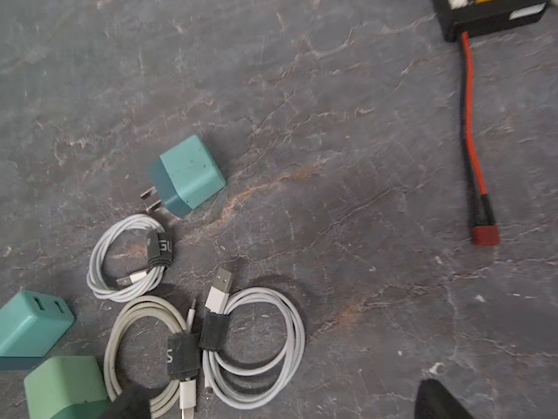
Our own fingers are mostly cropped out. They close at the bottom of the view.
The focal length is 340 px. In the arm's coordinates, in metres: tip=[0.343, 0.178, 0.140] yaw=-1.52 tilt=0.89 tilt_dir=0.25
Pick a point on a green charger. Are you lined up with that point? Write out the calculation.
Green charger: pixel (65, 396)
Going straight down, the gripper lands at: (329, 391)
Gap right in the image ~ -0.153 m
Gap up in the image ~ -0.003 m
Image right, in the arm's axes = (cos(yaw), sin(yaw)) = (cos(-1.52), sin(-1.52)) = (0.051, -0.999)
Image up, in the arm's axes = (-sin(yaw), cos(yaw)) = (0.999, 0.051)
Move = gap right * image right + gap up * image up = -0.153 * (0.051, -0.999) + (-0.003) * (0.999, 0.051) = (-0.011, 0.153) m
Target = tip + move = (0.343, 0.178) + (-0.011, 0.153) = (0.332, 0.331) m
Length of the move = sqrt((-0.011)**2 + 0.153**2) = 0.153 m
Lined up (within 0.02 m)? 0.153 >= 0.02, so no
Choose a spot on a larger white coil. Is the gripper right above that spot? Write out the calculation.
Larger white coil: pixel (255, 346)
Going straight down, the gripper lands at: (329, 391)
Gap right in the image ~ -0.046 m
Gap up in the image ~ 0.024 m
Image right, in the arm's axes = (cos(yaw), sin(yaw)) = (cos(-1.52), sin(-1.52)) = (0.051, -0.999)
Image up, in the arm's axes = (-sin(yaw), cos(yaw)) = (0.999, 0.051)
Move = gap right * image right + gap up * image up = -0.046 * (0.051, -0.999) + 0.024 * (0.999, 0.051) = (0.022, 0.047) m
Target = tip + move = (0.343, 0.178) + (0.022, 0.047) = (0.365, 0.225) m
Length of the move = sqrt(0.022**2 + 0.047**2) = 0.052 m
Lined up (within 0.02 m)? 0.052 >= 0.02, so no
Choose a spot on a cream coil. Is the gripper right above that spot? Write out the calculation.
Cream coil: pixel (149, 344)
Going straight down, the gripper lands at: (329, 391)
Gap right in the image ~ -0.125 m
Gap up in the image ~ 0.026 m
Image right, in the arm's axes = (cos(yaw), sin(yaw)) = (cos(-1.52), sin(-1.52)) = (0.051, -0.999)
Image up, in the arm's axes = (-sin(yaw), cos(yaw)) = (0.999, 0.051)
Move = gap right * image right + gap up * image up = -0.125 * (0.051, -0.999) + 0.026 * (0.999, 0.051) = (0.020, 0.126) m
Target = tip + move = (0.343, 0.178) + (0.020, 0.126) = (0.363, 0.304) m
Length of the move = sqrt(0.020**2 + 0.126**2) = 0.128 m
Lined up (within 0.02 m)? 0.128 >= 0.02, so no
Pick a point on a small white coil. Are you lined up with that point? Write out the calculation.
Small white coil: pixel (125, 257)
Going straight down, the gripper lands at: (329, 391)
Gap right in the image ~ -0.154 m
Gap up in the image ~ 0.087 m
Image right, in the arm's axes = (cos(yaw), sin(yaw)) = (cos(-1.52), sin(-1.52)) = (0.051, -0.999)
Image up, in the arm's axes = (-sin(yaw), cos(yaw)) = (0.999, 0.051)
Move = gap right * image right + gap up * image up = -0.154 * (0.051, -0.999) + 0.087 * (0.999, 0.051) = (0.079, 0.158) m
Target = tip + move = (0.343, 0.178) + (0.079, 0.158) = (0.422, 0.336) m
Length of the move = sqrt(0.079**2 + 0.158**2) = 0.177 m
Lined up (within 0.02 m)? 0.177 >= 0.02, so no
